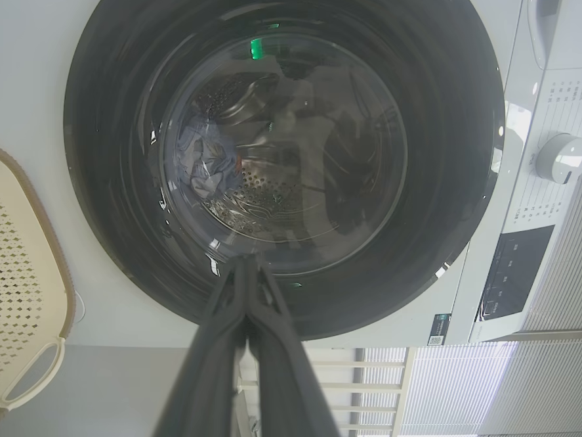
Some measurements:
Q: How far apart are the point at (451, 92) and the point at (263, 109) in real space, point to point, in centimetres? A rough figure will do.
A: 20 cm
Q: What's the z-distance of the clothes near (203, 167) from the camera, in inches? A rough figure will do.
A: 18 in
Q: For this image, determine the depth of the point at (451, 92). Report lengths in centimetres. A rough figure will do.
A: 33 cm
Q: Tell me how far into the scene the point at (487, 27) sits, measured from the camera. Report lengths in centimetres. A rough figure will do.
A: 33 cm
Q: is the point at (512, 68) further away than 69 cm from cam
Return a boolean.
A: False
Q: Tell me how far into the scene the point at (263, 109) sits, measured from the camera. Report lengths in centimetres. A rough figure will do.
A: 40 cm
